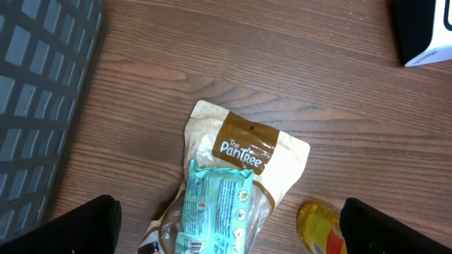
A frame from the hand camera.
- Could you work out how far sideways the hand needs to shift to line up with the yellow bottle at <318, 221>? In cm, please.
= right by 10.5
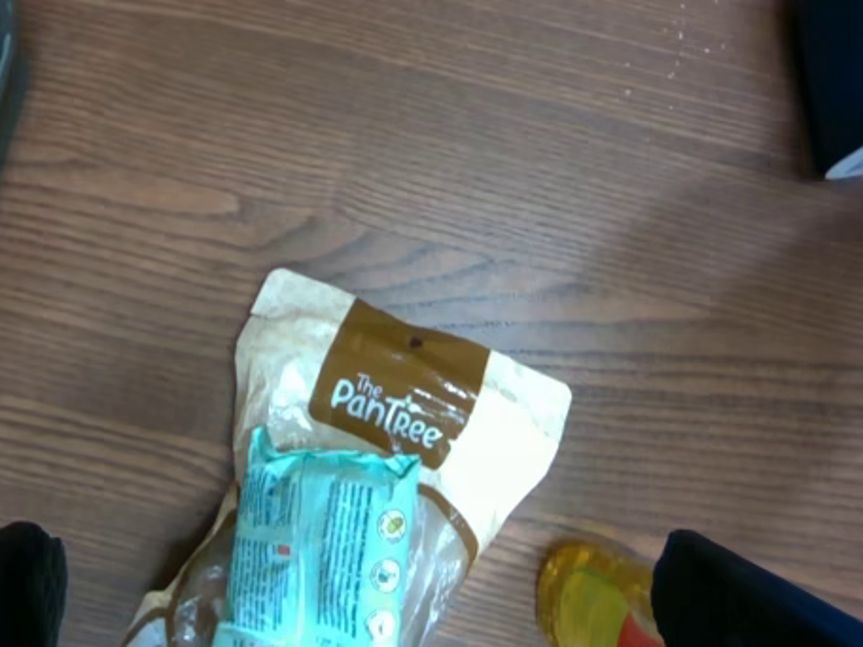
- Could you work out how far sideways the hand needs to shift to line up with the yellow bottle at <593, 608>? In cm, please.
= right by 10.3
